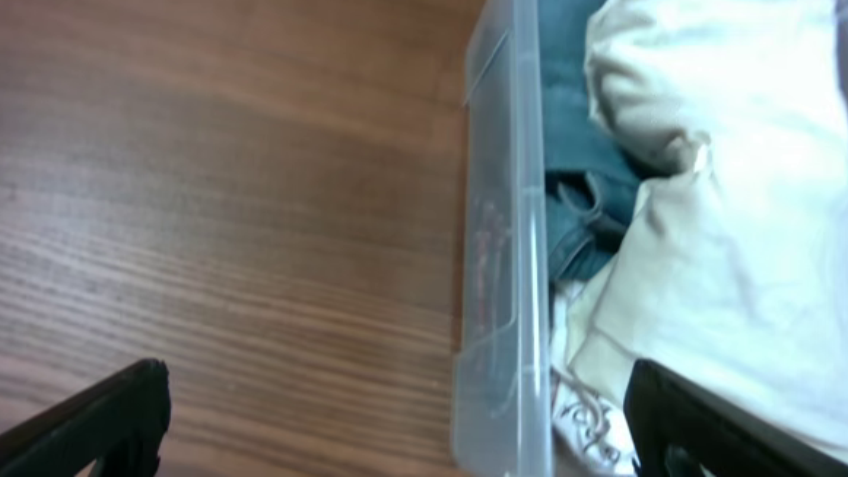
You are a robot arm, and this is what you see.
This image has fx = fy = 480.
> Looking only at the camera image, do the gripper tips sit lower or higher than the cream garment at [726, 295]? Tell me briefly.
In the camera image, the gripper tips appear lower than the cream garment at [726, 295].
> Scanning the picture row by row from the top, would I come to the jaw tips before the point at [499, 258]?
No.
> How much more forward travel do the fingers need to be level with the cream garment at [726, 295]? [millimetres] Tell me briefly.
Approx. 113 mm.
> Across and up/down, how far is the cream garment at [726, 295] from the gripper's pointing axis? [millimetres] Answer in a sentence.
The gripper should go 155 mm to the right and 60 mm down.
